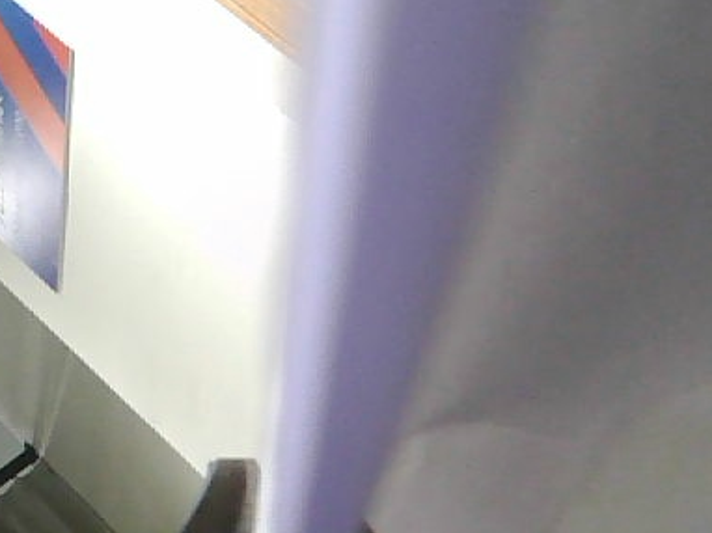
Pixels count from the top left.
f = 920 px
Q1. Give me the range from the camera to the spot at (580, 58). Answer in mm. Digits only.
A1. 225

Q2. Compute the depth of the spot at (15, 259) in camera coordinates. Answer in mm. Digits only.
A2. 1656

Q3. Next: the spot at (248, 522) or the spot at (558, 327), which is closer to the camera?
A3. spot at (248, 522)

